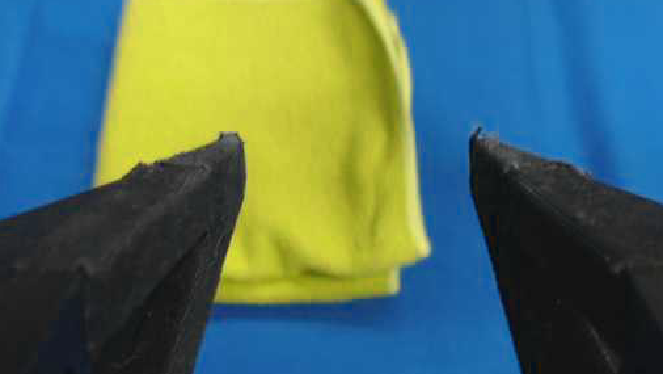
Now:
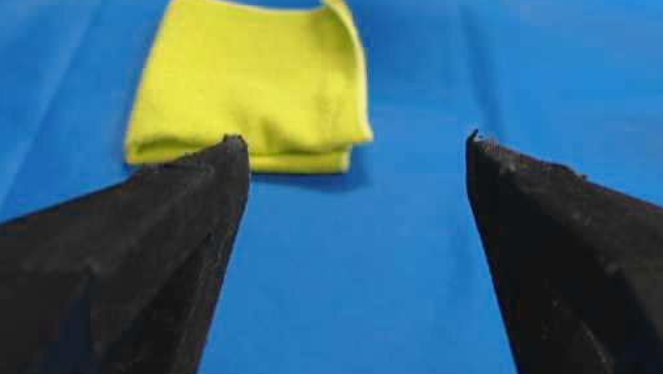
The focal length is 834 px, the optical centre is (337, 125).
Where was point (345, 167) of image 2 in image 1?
[393, 290]
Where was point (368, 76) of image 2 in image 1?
[418, 94]
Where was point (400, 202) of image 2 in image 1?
[476, 340]
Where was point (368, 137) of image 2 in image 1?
[424, 252]
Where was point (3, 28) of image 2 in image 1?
out of view
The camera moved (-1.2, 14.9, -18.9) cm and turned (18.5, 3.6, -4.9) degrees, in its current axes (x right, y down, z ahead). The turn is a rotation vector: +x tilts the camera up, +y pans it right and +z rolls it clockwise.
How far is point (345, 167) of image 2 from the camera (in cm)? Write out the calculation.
Match in image 1: (393, 290)
Lens distortion: small
With the camera's turn undone = (393, 290) rotated by (-18.5, -3.6, 4.9) degrees = (315, 602)
Disparity in y = 602 - 167 = 435 px
Pixels from centre = 602 - 125 = 477 px
Depth = (focal length * move down - pixels from centre * move ahead) / disparity = (834 * 14.9 - 477 * (-18.9)) / 435 = (12426.6 - (-9015.3)) / 435 = 21441.9 / 435 = 49.3 cm
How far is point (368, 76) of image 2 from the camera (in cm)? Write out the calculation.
Match in image 1: (418, 94)
Lens distortion: small
With the camera's turn undone = (418, 94) rotated by (-18.5, -3.6, 4.9) degrees = (358, 374)
Disparity in y = 374 - 76 = 298 px
Pixels from centre = 374 - 125 = 249 px
Depth = (focal length * move down - pixels from centre * move ahead) / disparity = (834 * 14.9 - 249 * (-18.9)) / 298 = (12426.6 - (-4706.1)) / 298 = 17132.7 / 298 = 57.5 cm
